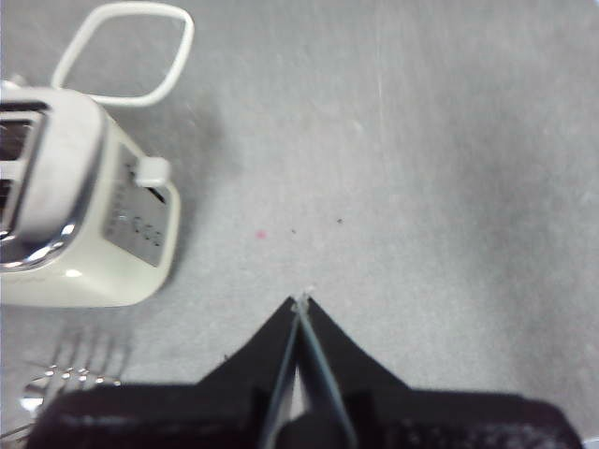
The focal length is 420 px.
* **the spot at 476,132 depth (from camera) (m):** 0.49
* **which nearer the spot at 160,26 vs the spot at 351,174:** spot at 351,174
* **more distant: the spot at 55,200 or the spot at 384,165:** spot at 384,165
